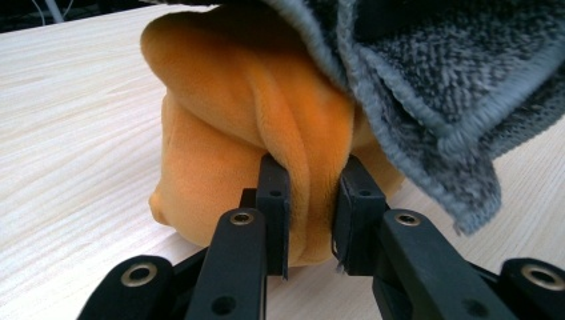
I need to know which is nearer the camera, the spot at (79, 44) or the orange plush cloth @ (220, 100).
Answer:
orange plush cloth @ (220, 100)
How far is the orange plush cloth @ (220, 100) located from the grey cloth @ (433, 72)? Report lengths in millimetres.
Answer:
60
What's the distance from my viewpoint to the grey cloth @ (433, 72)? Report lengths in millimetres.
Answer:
76
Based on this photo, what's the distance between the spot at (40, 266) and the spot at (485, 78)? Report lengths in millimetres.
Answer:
208
